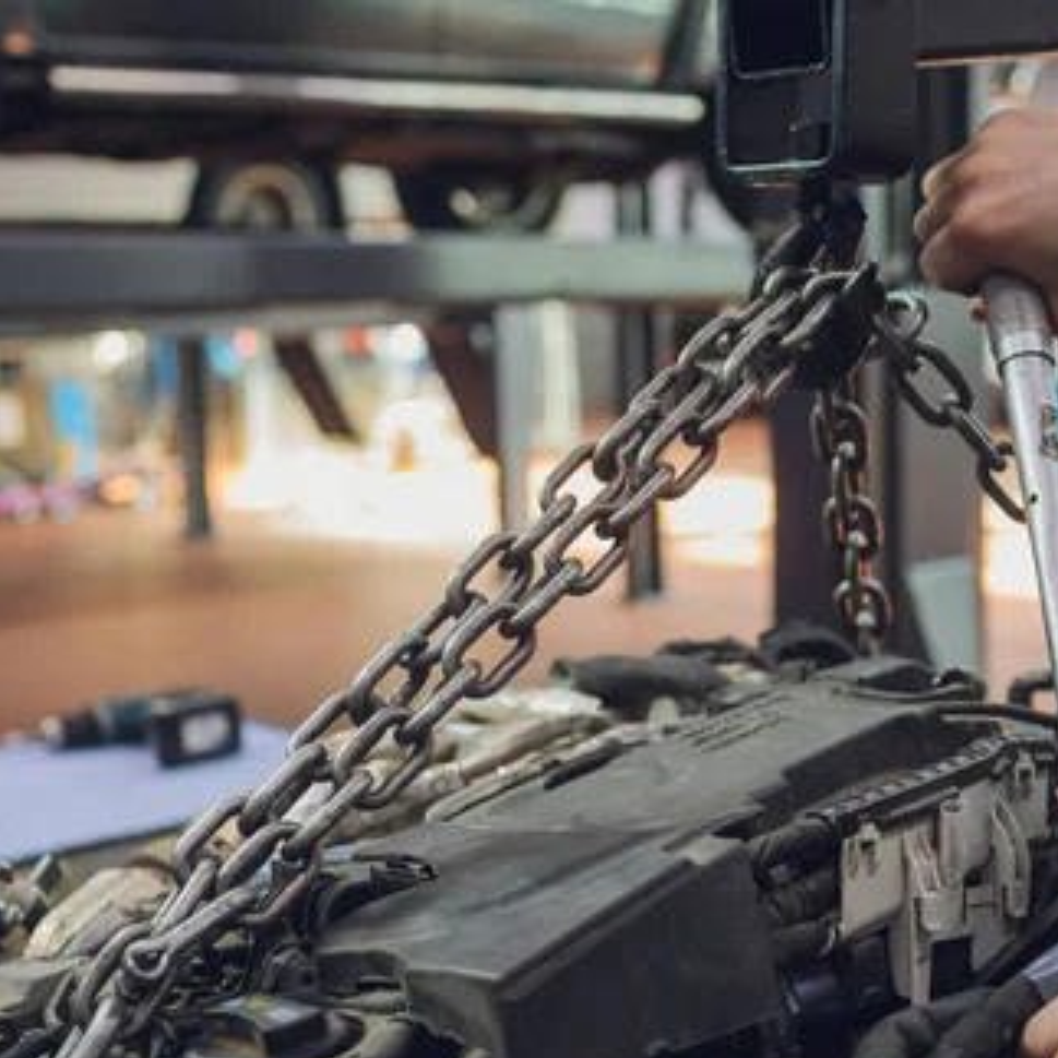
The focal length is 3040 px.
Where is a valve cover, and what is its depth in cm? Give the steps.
Location: (623, 882)
Edge pixels: (414, 1013), (938, 692)
Size in the image = sqrt((938 - 414)^2 + (1013 - 692)^2) = 615 px
Physical size ≈ 32.3 cm
Depth = focal length * physical size / size in the image = 3040 * 32.3 / 615 = 159.7 cm
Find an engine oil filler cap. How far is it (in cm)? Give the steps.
Location: (263, 1039)
Edge pixels: (185, 1053), (358, 1026)
Size in the image = sqrt((358 - 185)^2 + (1053 - 1026)^2) = 175 px
Physical size ≈ 8.9 cm
Depth = focal length * physical size / size in the image = 3040 * 8.9 / 175 = 154.6 cm
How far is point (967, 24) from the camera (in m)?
2.07
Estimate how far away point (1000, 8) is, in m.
2.09
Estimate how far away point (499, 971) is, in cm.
149.7
